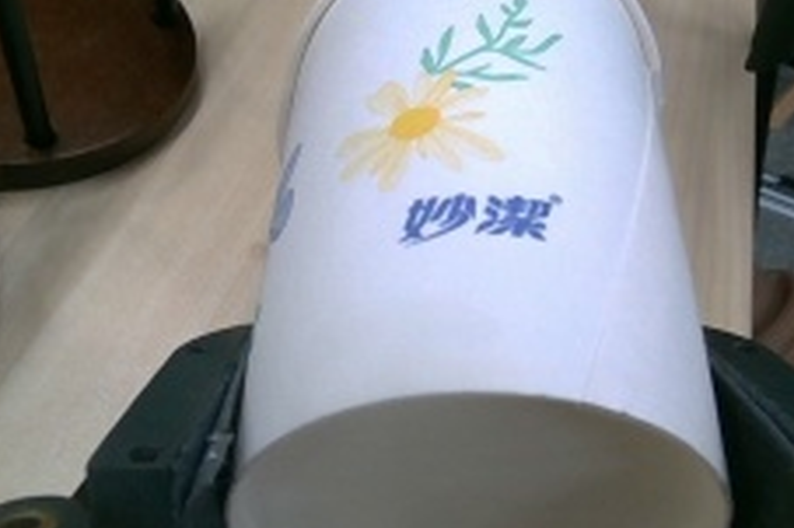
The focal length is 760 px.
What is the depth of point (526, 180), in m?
0.070
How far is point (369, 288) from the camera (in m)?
0.065
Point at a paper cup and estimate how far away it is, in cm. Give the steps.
Pixel: (480, 505)
Endpoints: (271, 254), (693, 314)
Size in the image = sqrt((693 - 271)**2 + (314 - 254)**2) = 426 px
True size ~ 4.3 cm
Depth = focal length * true size / size in the image = 760 * 4.3 / 426 = 7.7 cm
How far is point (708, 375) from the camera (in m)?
0.072
